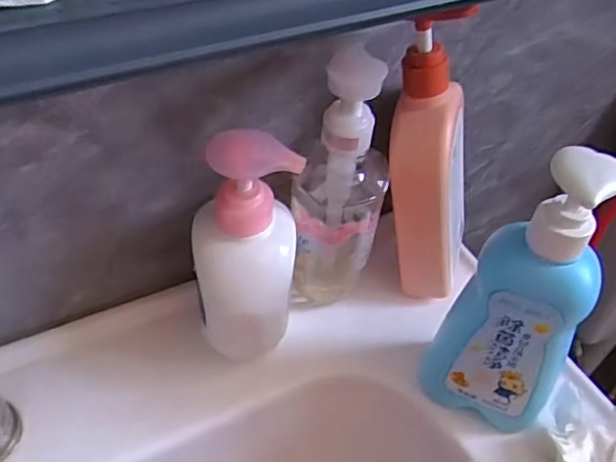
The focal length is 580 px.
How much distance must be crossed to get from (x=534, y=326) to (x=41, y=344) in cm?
33.3

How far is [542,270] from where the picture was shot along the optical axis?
0.321 meters

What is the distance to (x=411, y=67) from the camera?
383mm

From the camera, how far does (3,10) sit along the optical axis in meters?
0.205

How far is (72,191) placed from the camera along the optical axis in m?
0.360

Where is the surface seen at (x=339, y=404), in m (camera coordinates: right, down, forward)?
(0.024, 0.133, 0.442)

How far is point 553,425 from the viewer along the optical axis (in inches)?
15.94

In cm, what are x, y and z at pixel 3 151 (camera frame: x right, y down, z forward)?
(-16.9, -4.4, 32.1)

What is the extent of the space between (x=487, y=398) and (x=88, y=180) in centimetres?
29.6

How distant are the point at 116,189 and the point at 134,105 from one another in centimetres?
6.2

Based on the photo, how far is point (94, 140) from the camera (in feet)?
1.133

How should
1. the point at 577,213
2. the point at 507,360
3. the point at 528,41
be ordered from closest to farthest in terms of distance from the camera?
the point at 577,213 < the point at 507,360 < the point at 528,41

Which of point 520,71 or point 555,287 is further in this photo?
point 520,71

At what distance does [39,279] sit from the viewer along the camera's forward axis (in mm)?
393

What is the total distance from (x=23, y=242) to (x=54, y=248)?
0.78 inches

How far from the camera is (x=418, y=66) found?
379mm

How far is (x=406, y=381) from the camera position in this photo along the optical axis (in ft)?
1.394

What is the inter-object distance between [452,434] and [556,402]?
0.076m

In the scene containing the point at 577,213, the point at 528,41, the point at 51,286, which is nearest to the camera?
the point at 577,213

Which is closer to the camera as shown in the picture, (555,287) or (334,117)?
(555,287)

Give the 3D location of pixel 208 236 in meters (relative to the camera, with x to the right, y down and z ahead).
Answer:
(-0.063, 0.003, 0.367)

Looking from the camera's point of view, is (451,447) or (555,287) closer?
(555,287)

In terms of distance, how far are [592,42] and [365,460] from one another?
0.421 metres
